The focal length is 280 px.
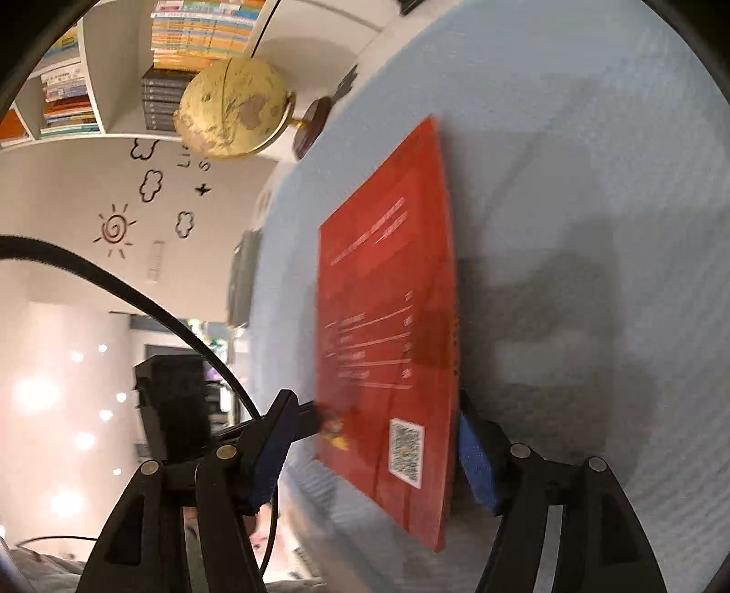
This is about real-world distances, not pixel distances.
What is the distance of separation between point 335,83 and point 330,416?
0.540m

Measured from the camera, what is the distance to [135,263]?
50.53 inches

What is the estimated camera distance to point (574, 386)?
0.243ft

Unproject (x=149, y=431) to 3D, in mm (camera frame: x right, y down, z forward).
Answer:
(-179, 88, 166)

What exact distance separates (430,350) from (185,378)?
0.218 metres

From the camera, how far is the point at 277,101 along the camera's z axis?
0.325m

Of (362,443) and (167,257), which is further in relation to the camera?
(167,257)

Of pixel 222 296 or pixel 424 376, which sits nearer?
pixel 424 376

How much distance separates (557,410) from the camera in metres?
0.078

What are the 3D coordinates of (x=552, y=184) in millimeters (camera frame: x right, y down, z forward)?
(72, -55, 83)

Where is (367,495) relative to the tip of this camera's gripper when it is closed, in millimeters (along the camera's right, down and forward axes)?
(-1, 67, 19)

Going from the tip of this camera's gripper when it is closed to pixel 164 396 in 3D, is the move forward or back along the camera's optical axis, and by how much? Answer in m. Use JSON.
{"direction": "forward", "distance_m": 0.050}

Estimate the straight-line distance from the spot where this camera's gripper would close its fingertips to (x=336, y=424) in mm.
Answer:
74

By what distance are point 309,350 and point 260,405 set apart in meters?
0.241

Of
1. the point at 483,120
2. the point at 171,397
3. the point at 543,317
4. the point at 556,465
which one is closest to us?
the point at 556,465

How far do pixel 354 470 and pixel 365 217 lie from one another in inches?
6.64

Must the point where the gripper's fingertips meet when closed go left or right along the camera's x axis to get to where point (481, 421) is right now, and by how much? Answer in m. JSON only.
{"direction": "right", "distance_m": 0.038}

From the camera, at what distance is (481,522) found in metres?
0.093

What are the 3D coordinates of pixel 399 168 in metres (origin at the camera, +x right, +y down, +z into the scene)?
(0.019, -0.094, 0.151)

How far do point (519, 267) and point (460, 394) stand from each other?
5.6 cm

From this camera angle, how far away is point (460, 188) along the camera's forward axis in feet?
0.407

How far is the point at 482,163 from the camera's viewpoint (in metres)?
0.112

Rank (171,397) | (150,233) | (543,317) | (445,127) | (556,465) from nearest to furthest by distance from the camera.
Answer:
1. (556,465)
2. (543,317)
3. (445,127)
4. (171,397)
5. (150,233)

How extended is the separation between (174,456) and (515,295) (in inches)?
9.92

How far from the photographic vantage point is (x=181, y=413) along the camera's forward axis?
194 millimetres

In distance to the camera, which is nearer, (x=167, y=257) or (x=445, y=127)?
(x=445, y=127)

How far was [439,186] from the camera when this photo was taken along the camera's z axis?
0.120m
